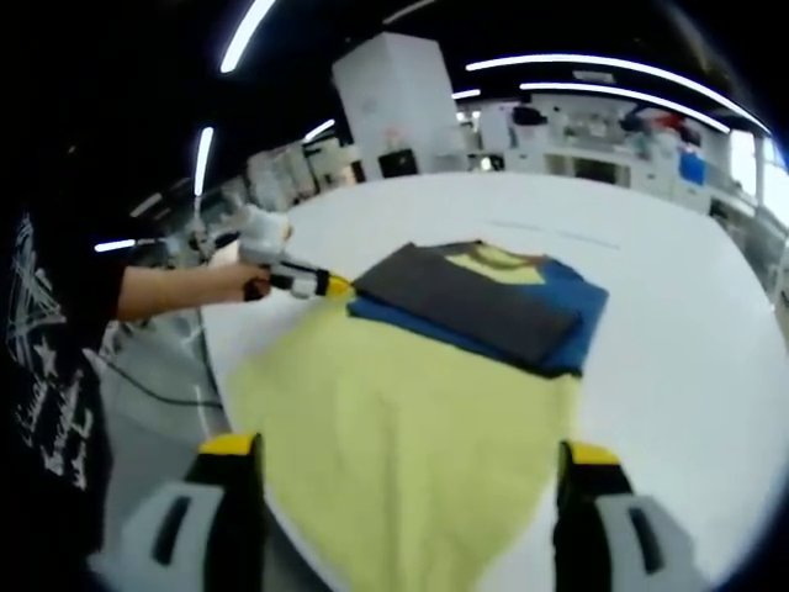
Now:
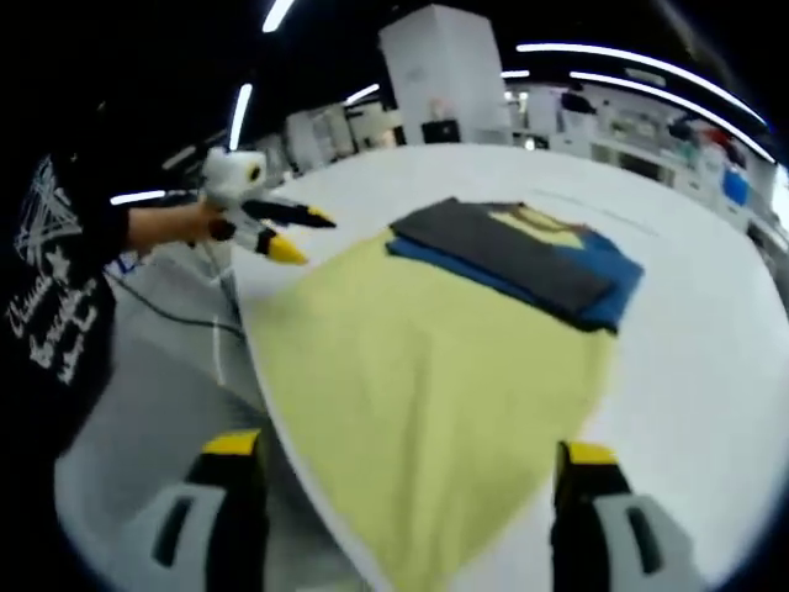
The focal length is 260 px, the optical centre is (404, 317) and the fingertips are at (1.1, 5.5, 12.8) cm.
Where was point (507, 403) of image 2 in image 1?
[475, 467]
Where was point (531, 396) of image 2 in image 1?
[498, 457]
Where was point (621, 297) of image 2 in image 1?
[585, 333]
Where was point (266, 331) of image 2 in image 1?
[244, 403]
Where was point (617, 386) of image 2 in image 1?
[584, 431]
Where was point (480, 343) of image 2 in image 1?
[444, 408]
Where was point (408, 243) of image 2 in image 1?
[369, 303]
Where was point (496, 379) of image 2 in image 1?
[462, 443]
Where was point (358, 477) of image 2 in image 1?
[344, 538]
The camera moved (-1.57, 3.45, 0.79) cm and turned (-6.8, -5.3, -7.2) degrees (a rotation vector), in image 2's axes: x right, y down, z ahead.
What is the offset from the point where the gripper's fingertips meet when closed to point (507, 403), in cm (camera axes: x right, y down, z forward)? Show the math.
Match in image 1: (475, 467)
Lens distortion: too large to triangulate
Depth by eye: about 15.7 cm
Right of the camera: about 6.9 cm
Down from the camera: about 5.8 cm
Offset = (right, down, depth) - fingertips = (6.9, 5.8, 15.7) - (1.1, 5.5, 12.8) = (5.8, 0.3, 2.9) cm
Is that point where the fingertips would close? no
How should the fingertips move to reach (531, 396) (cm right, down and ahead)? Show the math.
Match in image 1: (498, 457)
Lens distortion: too large to triangulate
Depth by eye: about 15.5 cm
Right of the camera: about 8.6 cm
Down from the camera: about 5.4 cm
Offset = (right, down, depth) - fingertips = (8.6, 5.4, 15.5) - (1.1, 5.5, 12.8) = (7.5, -0.1, 2.7) cm
Is that point where the fingertips would close? no
